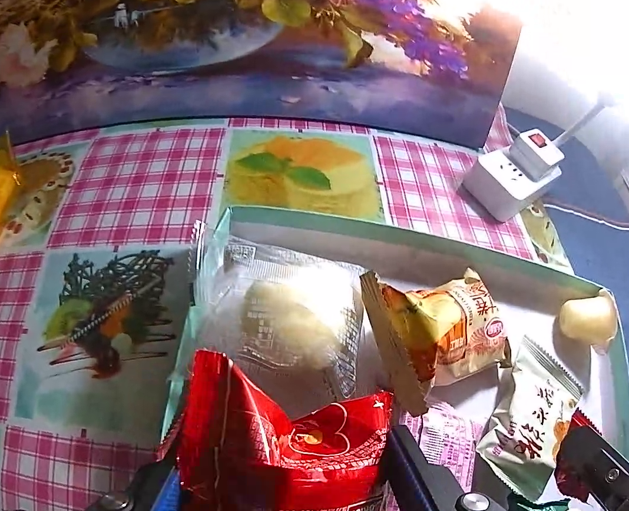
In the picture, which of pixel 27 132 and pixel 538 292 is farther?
pixel 27 132

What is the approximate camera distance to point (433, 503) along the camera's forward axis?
63 millimetres

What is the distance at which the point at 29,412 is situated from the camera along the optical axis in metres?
0.149

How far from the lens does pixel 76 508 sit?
0.125 metres

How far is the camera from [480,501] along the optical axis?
0.203 feet

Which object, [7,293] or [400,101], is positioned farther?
[400,101]

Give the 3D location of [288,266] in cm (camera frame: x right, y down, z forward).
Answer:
(-1.2, 0.5, 16.7)

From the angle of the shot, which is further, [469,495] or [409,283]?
[409,283]

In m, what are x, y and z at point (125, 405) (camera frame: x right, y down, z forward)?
(-0.102, 0.076, 0.162)

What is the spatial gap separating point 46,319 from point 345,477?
0.683ft

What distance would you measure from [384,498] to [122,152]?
300mm

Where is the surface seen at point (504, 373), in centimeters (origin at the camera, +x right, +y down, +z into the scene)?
(12.1, 6.7, 19.6)

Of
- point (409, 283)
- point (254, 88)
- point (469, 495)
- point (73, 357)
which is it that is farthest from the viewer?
point (254, 88)

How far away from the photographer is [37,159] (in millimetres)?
260

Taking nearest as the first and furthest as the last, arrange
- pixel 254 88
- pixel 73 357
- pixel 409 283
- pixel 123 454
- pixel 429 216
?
pixel 123 454
pixel 73 357
pixel 409 283
pixel 429 216
pixel 254 88

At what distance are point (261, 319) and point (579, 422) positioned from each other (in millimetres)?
154

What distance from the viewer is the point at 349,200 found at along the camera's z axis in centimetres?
25.6

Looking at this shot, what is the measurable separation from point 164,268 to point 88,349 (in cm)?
6.9

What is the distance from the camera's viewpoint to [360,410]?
9.7cm

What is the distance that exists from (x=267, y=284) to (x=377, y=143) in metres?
0.191

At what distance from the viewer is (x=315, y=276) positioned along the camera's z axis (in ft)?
0.548

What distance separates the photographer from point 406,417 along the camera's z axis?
0.145 meters

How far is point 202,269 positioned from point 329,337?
2.78 inches
